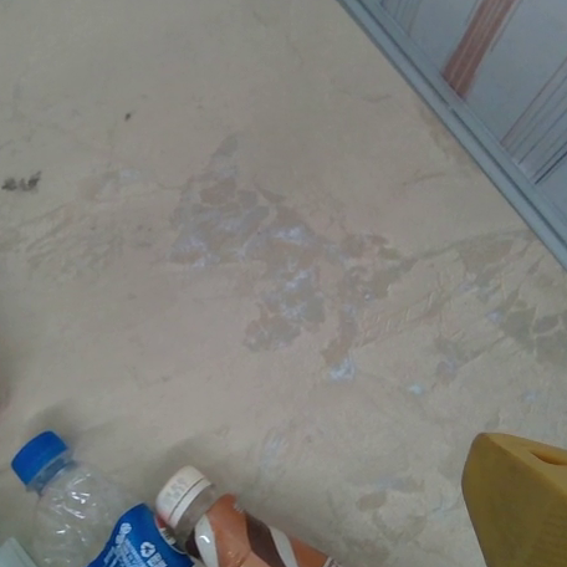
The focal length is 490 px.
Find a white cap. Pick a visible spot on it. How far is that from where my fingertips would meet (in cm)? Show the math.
Where the fingertips would meet: at (220, 455), depth ≈ 9.4 cm
White cap: at (183, 488), depth ≈ 26.7 cm
Ahead = object depth − fingertip depth = 26.7 − 9.4 = 17.3 cm
Right of the fingertips ≈ -1.9 cm
Down from the fingertips ≈ 8.0 cm
Distance = √(ahead² + right² + down²) = √(17.3² + (-1.9)² + 8.0²) = 19.2 cm
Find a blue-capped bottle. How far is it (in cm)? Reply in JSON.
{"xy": [97, 534], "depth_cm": 26.3}
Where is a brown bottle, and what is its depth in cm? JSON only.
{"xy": [240, 548], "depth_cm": 24.6}
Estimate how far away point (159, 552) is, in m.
0.244
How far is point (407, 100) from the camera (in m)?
0.394
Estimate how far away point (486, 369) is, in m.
0.313
